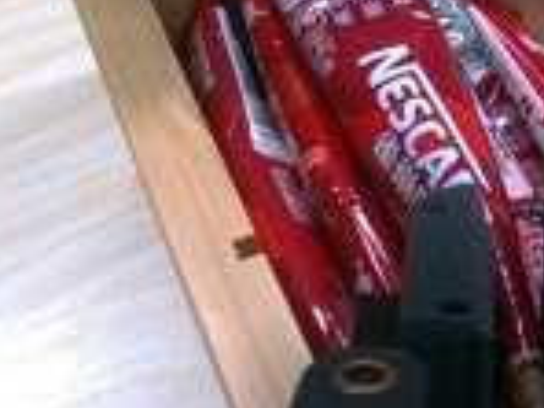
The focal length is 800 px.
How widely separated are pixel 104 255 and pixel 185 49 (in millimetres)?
69

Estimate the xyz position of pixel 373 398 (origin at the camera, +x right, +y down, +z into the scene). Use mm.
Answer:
(8, 16, 66)

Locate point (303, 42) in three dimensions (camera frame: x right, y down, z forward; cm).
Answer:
(0.6, -2.8, 14.0)

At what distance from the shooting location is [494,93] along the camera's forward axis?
128 millimetres

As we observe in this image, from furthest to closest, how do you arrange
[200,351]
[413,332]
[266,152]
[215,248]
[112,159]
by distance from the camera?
[112,159] > [200,351] > [266,152] > [215,248] > [413,332]

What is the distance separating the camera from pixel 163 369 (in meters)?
0.188

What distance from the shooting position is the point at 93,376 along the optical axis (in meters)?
0.189

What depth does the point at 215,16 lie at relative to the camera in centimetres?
15.5

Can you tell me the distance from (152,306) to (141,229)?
2.3 cm

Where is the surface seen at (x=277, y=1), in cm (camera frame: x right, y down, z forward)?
(0.2, -3.6, 14.6)

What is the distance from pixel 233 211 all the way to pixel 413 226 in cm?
3.8

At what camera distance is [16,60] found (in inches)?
9.81

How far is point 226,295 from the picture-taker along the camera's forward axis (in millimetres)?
112

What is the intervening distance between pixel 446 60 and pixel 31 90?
149 mm

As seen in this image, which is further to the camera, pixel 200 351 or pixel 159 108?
pixel 200 351

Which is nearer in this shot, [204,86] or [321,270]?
[321,270]

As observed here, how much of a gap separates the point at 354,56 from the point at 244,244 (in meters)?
0.037

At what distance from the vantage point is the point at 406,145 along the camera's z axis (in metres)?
0.110

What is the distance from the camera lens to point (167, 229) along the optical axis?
0.393ft

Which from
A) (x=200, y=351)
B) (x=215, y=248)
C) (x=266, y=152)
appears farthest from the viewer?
(x=200, y=351)

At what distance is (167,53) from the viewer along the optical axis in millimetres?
140

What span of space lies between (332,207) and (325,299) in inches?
0.88

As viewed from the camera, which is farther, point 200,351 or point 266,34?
point 200,351
